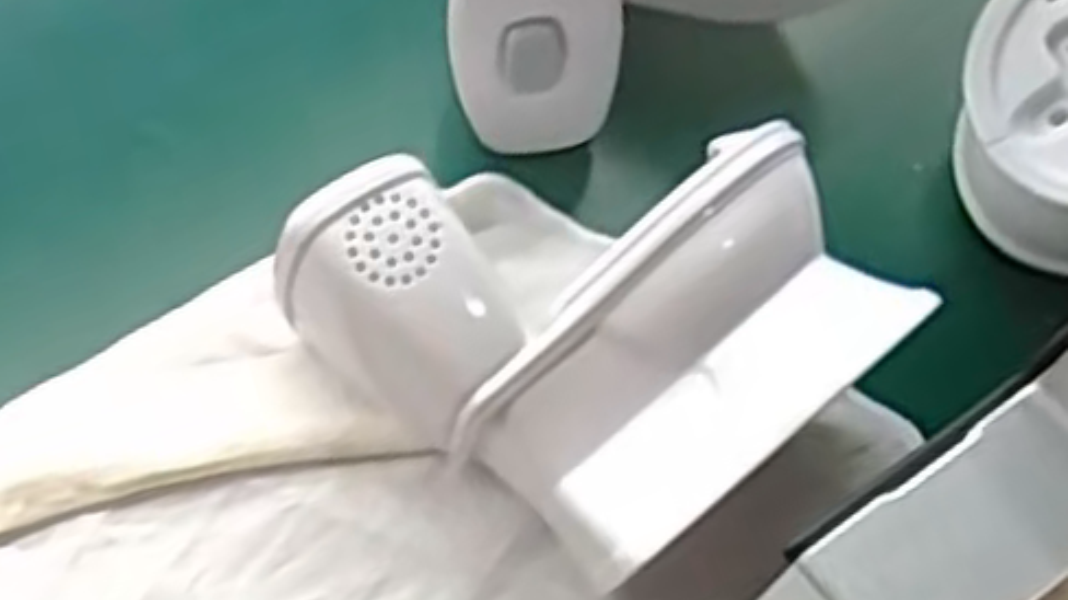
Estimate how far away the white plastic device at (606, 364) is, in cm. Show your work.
Edge pixels: (424, 443), (785, 123)
True size ≈ 10.2 cm
Apparent size = √((785 − 424)² + (443 − 123)²) = 482 px
Focal length ≈ 1470 px
Distance from the camera = focal length × true size / apparent size = 1470 × 10.2 / 482 = 31.1 cm
